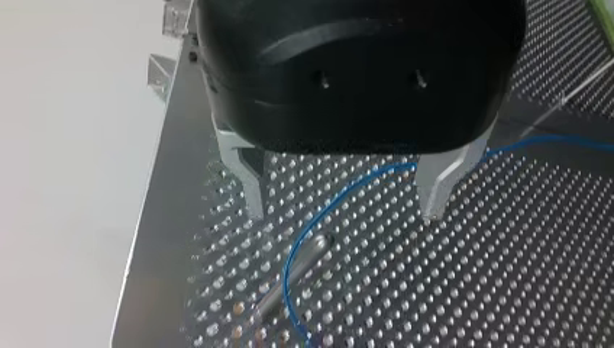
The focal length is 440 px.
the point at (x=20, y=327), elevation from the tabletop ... 0.0cm
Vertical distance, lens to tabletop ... 37.1cm
